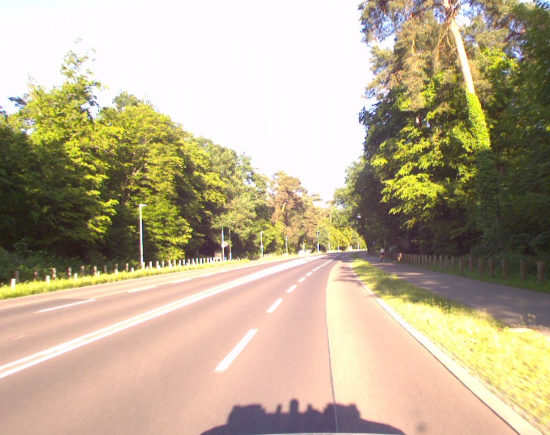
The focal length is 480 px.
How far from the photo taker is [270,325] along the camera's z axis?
31.8 ft

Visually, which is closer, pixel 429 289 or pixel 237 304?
pixel 237 304

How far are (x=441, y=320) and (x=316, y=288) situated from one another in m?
9.26

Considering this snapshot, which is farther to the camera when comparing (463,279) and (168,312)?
(463,279)

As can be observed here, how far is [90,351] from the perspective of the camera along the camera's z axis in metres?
7.51

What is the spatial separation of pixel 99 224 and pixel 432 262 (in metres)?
24.6

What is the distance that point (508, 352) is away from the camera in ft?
20.8

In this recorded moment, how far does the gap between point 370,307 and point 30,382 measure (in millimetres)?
8586

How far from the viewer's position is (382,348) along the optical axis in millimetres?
7062

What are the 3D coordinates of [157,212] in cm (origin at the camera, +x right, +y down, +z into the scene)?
(-1138, -38, 4879)

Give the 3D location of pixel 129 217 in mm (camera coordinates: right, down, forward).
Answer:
(-13748, 129, 47629)

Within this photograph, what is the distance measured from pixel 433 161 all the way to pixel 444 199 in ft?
10.2

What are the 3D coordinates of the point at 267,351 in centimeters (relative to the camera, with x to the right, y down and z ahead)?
(-9, 198, 709)

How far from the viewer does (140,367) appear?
20.4 feet

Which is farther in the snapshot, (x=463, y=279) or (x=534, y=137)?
(x=463, y=279)

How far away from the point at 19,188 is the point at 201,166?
31.7 meters

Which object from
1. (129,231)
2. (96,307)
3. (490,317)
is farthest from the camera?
(129,231)

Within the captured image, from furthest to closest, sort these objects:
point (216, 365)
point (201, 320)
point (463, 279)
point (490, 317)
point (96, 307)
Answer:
point (463, 279), point (96, 307), point (201, 320), point (490, 317), point (216, 365)

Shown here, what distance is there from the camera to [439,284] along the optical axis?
18350 millimetres

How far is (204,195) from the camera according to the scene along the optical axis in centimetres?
6221

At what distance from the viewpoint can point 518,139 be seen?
15747 millimetres

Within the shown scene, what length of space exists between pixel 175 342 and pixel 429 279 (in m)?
15.6

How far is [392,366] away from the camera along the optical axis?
19.7 ft
